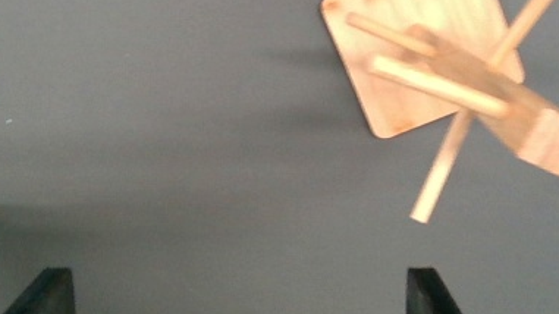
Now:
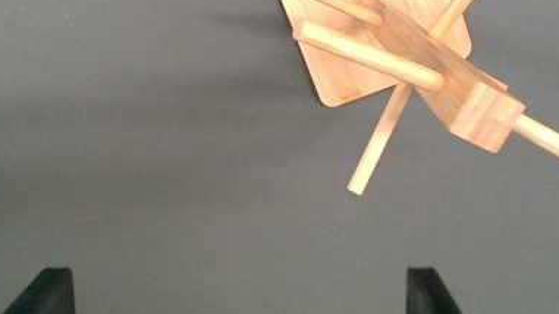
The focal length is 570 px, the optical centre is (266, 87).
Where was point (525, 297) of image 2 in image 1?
out of view
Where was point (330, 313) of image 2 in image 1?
out of view
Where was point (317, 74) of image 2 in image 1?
[370, 106]
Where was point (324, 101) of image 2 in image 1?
[377, 133]
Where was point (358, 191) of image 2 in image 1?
[423, 219]
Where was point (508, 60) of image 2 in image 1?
out of view
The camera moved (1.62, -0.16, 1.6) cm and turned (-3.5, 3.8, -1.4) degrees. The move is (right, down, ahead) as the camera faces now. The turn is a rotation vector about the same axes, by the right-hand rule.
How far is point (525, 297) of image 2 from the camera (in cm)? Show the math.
Same point in image 1: out of view, so can't triangulate
Depth by eye ≈ 64.8 cm
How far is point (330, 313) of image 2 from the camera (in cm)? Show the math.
Same point in image 1: out of view, so can't triangulate
Depth by eye ≈ 66.1 cm
